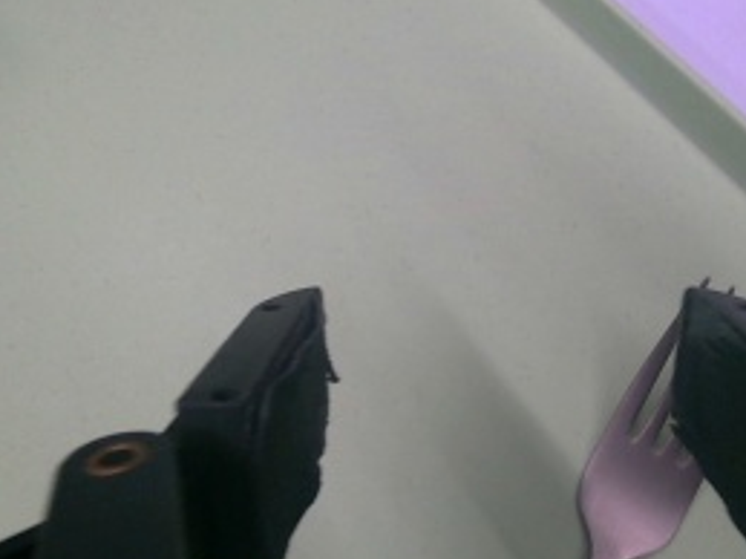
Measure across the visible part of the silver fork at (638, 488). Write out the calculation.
Actual size: about 2.3 cm
Edge pixels: (589, 464), (685, 512)
Size in the image = sqrt((685 - 589)^2 + (512 - 464)^2) = 107 px
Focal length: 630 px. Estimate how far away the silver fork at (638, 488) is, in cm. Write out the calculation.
Depth = focal length * actual size / size in the image = 630 * 2.3 / 107 = 13.5 cm
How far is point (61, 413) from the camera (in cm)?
16.4
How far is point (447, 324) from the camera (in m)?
0.162
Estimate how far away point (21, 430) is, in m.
0.164
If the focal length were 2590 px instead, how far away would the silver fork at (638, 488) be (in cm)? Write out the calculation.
Depth = focal length * actual size / size in the image = 2590 * 2.3 / 107 = 55.7 cm
